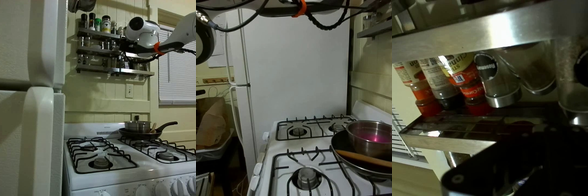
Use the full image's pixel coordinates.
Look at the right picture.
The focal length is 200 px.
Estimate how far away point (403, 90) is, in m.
0.34
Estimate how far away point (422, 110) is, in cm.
30.3
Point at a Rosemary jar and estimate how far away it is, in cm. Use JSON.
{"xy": [501, 79], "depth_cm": 21.4}
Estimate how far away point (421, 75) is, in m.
0.28
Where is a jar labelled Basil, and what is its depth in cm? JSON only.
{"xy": [585, 73], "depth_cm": 14.9}
